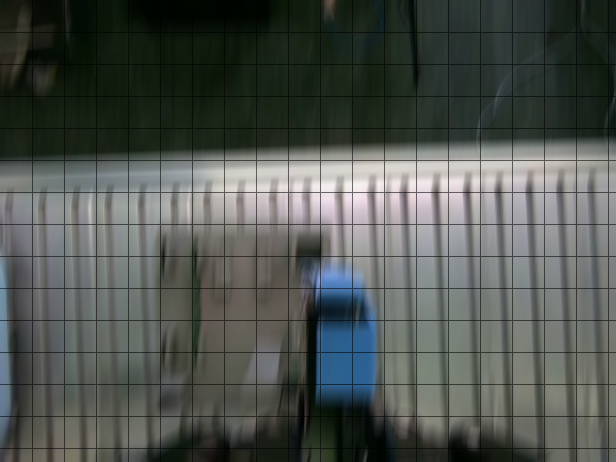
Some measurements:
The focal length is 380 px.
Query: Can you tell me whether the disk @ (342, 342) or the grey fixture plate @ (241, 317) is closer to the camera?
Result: The disk
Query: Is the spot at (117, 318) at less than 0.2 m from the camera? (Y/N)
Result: N
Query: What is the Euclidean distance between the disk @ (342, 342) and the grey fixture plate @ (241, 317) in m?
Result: Around 0.345 m
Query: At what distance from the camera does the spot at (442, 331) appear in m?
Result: Around 0.464 m
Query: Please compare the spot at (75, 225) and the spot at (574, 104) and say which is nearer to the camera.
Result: The spot at (75, 225)
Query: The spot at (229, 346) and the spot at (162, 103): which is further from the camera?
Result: The spot at (162, 103)
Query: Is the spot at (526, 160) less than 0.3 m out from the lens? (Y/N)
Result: N
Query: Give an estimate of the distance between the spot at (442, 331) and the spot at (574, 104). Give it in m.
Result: Around 1.302 m
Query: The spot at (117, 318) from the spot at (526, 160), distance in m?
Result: Around 0.534 m
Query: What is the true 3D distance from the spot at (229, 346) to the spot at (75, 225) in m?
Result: Around 0.233 m
